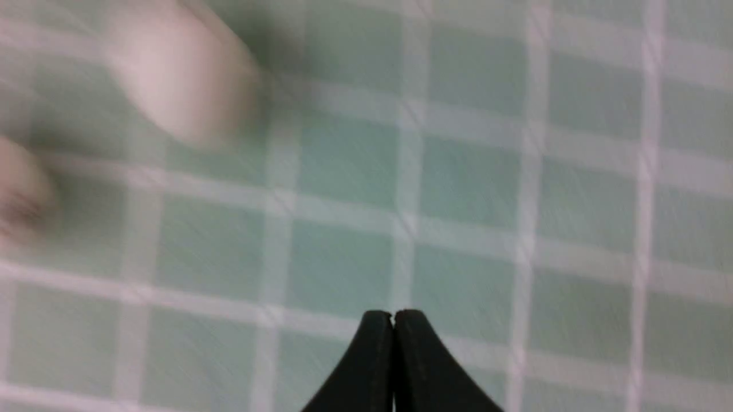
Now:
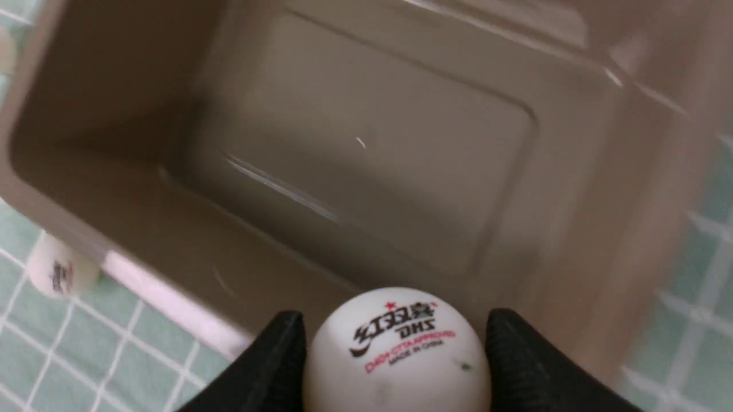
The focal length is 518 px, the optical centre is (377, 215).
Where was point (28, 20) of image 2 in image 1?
out of view
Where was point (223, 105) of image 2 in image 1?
out of view
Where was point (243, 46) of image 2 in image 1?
out of view
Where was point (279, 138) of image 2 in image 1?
out of view
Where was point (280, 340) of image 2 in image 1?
on the gripper
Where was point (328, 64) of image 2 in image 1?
out of view
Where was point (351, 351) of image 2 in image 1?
moved
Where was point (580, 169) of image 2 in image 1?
out of view
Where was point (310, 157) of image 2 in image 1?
out of view
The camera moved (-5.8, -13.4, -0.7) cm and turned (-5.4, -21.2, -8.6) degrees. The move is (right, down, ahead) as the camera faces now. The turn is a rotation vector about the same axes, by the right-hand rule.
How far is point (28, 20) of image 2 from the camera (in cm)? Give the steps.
In image 1: out of view, so can't triangulate
Depth: about 38.2 cm
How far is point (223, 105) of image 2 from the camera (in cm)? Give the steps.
In image 1: out of view, so can't triangulate
Depth: about 33.4 cm
